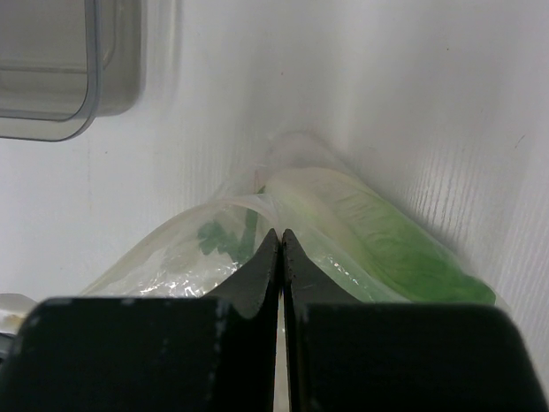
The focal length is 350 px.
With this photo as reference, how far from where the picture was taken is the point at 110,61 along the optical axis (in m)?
0.33

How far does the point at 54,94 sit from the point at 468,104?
376mm

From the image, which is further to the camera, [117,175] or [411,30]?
[117,175]

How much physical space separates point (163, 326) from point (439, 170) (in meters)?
0.27

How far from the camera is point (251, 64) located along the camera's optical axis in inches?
11.44

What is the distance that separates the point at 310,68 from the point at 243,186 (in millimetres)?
112

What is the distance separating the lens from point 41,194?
0.37 metres

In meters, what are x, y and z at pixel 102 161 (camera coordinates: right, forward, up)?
(-0.172, 0.346, 0.045)

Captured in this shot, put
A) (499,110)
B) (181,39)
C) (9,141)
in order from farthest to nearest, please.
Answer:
(9,141), (181,39), (499,110)

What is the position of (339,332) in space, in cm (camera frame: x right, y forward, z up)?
(0.6, 3.3, -1.2)

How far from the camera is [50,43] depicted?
13.36 inches

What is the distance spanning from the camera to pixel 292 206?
288mm

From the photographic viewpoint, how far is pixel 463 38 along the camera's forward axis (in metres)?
0.25

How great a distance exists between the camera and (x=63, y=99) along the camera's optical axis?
0.34 m

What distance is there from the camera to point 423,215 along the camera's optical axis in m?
0.27

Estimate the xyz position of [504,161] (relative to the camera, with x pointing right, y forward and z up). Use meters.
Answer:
(0.171, 0.254, 0.033)

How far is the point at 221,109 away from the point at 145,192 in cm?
11.3

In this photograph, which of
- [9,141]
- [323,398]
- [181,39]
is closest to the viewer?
[323,398]

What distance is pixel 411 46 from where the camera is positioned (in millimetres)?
257

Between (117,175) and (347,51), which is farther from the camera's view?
(117,175)

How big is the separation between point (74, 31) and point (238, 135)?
0.19m

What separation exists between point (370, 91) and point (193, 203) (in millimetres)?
185

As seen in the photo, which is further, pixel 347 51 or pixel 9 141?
pixel 9 141
